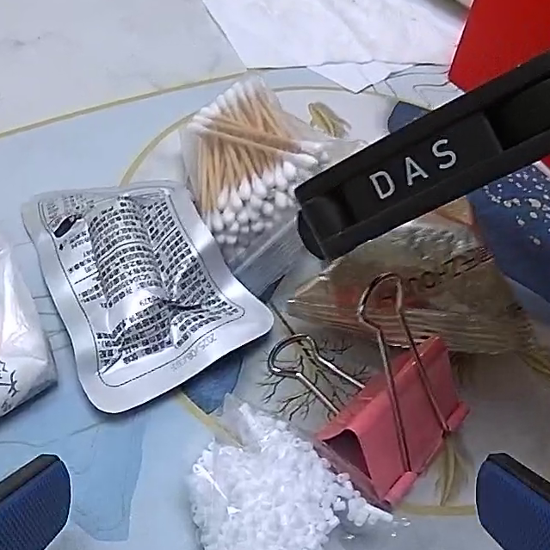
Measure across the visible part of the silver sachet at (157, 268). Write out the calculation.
Physical span ≈ 6.1 cm
Edge pixels: (59, 315), (215, 241)
Span in pixels = sqrt((215 - 59)^2 + (315 - 241)^2) = 173 px
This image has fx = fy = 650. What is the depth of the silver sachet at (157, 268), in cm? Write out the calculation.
Depth = focal length * physical span / span in pixels = 650 * 6.1 / 173 = 22.9 cm
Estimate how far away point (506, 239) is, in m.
0.29
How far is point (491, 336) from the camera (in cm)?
21.9
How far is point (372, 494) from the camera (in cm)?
18.9
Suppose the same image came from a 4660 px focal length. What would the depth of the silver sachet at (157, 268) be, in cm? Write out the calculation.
Depth = focal length * physical span / span in pixels = 4660 * 6.1 / 173 = 164.3 cm
